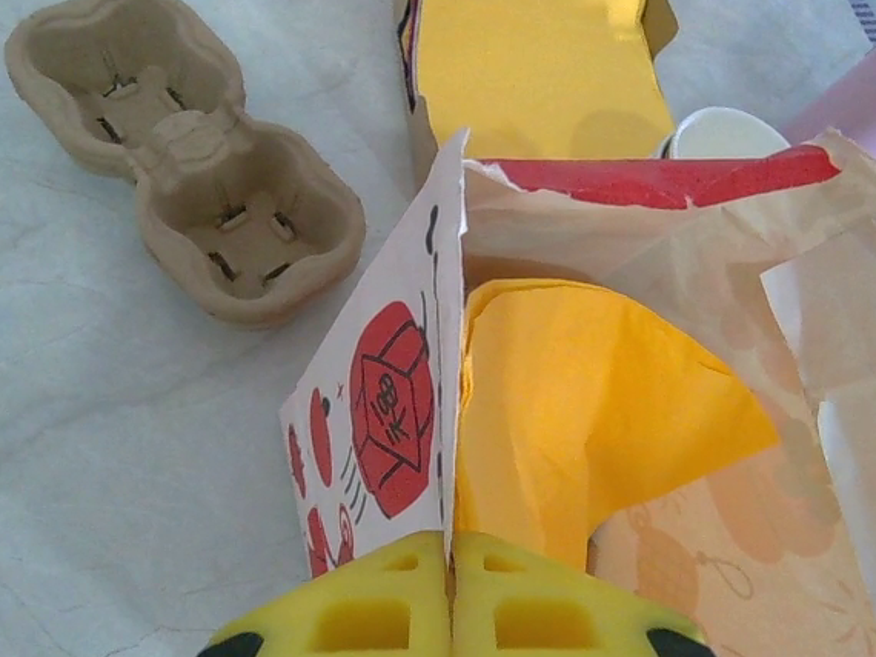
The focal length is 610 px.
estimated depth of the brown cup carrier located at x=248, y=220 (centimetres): 36
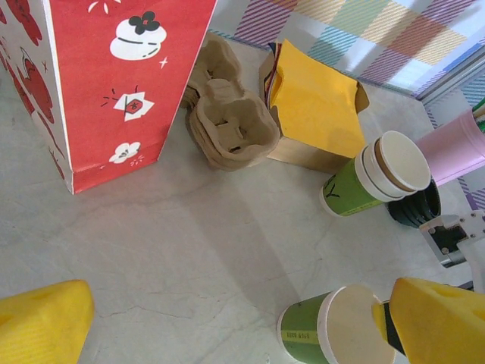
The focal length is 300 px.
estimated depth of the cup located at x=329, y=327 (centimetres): 27
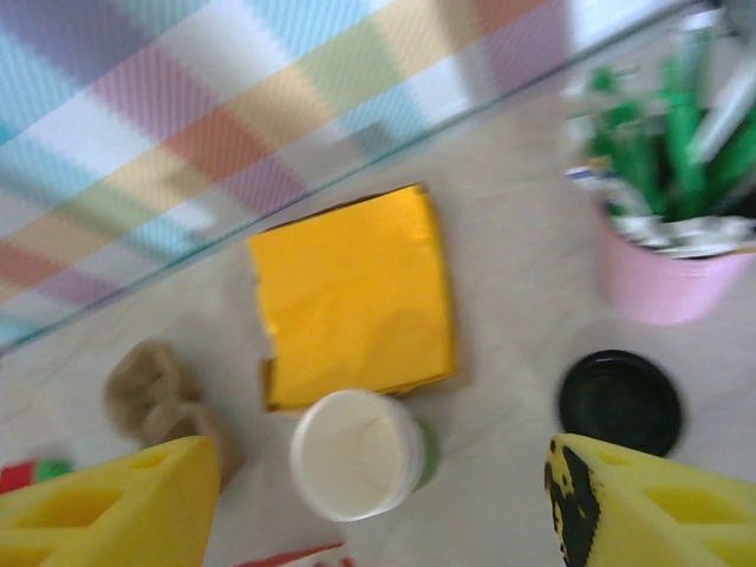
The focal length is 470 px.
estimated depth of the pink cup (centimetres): 33
